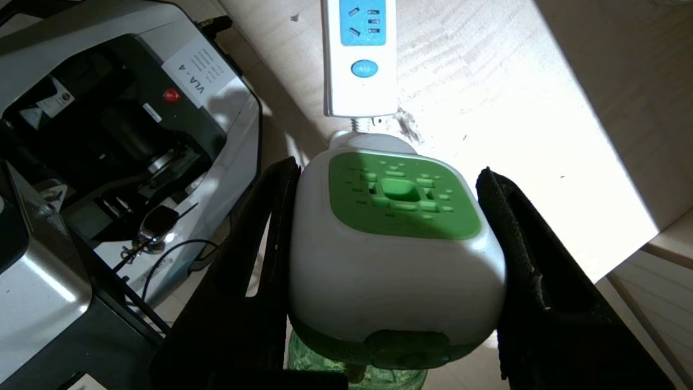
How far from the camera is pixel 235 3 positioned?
32.0 centimetres

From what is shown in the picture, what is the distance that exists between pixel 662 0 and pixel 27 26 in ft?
3.443

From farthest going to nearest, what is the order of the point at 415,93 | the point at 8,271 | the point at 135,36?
the point at 135,36 → the point at 415,93 → the point at 8,271

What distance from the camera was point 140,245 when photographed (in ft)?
1.345

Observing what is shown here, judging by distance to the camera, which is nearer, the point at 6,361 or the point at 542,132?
the point at 6,361

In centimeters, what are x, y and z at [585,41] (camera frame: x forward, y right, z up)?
(35.3, 21.2, 13.6)

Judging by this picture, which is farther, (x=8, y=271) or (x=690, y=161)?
(x=690, y=161)

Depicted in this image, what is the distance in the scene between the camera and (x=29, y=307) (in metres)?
0.270

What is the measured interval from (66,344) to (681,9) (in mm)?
570

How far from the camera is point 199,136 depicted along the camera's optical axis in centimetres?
86.2

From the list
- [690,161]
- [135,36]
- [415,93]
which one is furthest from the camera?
[135,36]

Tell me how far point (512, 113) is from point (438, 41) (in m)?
0.092

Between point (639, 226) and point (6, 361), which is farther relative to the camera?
point (639, 226)

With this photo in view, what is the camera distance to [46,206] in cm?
30.5

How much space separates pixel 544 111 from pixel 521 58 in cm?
5.2

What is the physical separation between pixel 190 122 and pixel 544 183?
2.332 feet

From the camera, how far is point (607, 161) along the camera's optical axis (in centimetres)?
37.6

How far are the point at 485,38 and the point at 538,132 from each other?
9.7 cm

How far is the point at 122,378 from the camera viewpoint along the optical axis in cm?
29.8

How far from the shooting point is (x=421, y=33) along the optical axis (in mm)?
335

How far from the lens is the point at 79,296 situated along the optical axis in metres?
0.279

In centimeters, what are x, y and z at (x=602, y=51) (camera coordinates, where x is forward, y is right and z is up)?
(35.7, 23.0, 12.9)

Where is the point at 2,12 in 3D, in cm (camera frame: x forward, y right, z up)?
(81.8, -68.2, 36.2)
